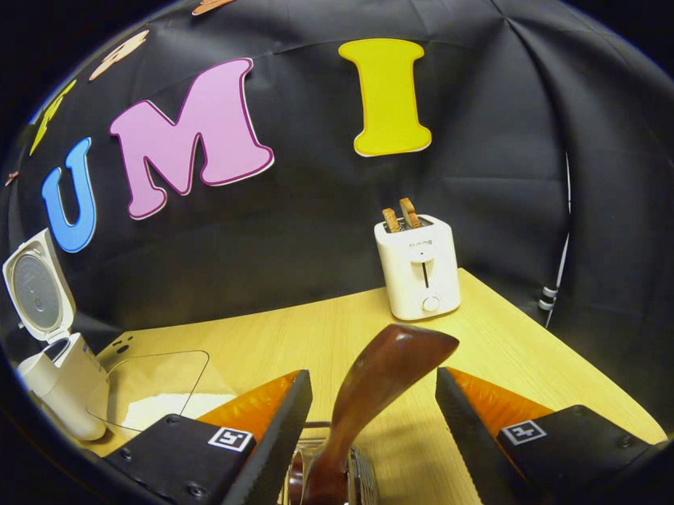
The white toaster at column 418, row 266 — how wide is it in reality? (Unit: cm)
Something like 11.8 cm.
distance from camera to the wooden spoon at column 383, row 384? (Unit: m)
0.084 m.
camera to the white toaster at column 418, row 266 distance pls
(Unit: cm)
38.6 cm, roughly.
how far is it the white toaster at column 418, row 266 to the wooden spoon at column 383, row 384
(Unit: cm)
~31.5 cm
